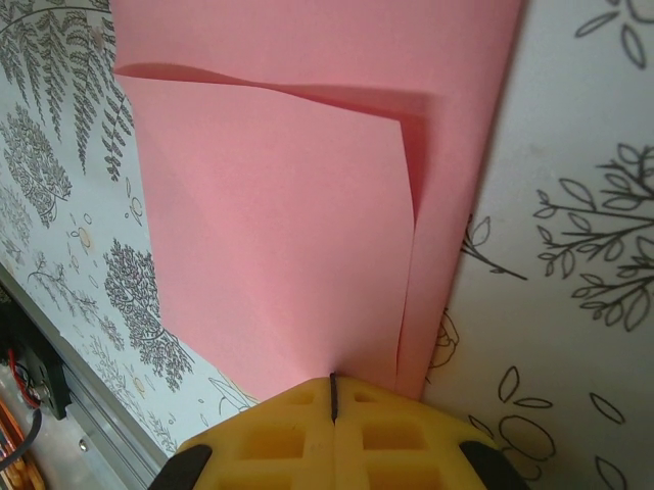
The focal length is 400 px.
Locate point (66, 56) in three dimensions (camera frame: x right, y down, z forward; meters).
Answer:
(-0.082, -0.059, 0.123)

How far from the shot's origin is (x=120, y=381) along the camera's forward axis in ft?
0.66

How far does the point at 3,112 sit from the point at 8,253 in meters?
0.13

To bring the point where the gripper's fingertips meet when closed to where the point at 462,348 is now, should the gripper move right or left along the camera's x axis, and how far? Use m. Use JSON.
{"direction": "right", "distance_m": 0.022}

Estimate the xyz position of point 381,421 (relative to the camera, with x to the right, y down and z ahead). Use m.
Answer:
(0.009, 0.031, 0.070)

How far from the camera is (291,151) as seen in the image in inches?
3.04

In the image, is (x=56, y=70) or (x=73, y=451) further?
(x=73, y=451)

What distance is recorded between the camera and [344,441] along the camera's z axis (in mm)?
63

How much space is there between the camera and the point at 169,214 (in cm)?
11.6

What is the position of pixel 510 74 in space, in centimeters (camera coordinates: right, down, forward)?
(2.3, -2.2, 5.1)

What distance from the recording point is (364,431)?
6.8cm

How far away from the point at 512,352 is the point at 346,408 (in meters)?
0.03

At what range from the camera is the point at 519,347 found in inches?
2.46

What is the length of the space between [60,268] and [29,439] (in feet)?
0.84

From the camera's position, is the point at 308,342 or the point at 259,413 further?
the point at 308,342

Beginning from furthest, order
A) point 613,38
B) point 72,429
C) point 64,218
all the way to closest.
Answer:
point 72,429 > point 64,218 > point 613,38

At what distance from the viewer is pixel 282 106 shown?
0.07 meters

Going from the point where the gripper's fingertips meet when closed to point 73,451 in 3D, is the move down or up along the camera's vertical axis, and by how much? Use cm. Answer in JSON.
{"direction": "down", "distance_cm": 15.2}

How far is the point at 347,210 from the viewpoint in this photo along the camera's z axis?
7.3cm

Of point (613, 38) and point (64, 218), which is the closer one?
point (613, 38)

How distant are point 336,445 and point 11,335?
1.129 feet

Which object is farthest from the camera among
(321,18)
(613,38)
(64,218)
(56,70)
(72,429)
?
(72,429)

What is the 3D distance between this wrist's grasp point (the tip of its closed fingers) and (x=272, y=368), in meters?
0.02

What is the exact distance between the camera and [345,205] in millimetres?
73

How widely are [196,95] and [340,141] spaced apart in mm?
41

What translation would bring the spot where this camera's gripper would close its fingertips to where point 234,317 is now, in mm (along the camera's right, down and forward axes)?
(-28, -15, 20)

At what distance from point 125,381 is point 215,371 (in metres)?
0.10
